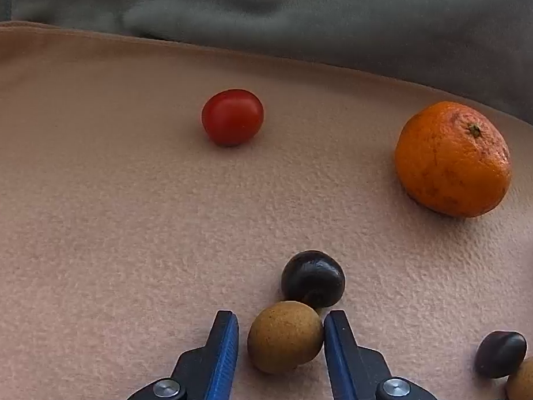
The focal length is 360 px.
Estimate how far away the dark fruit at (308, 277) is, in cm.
13.8
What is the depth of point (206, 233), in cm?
14.8
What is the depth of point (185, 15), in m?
0.214
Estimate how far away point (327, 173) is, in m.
0.190
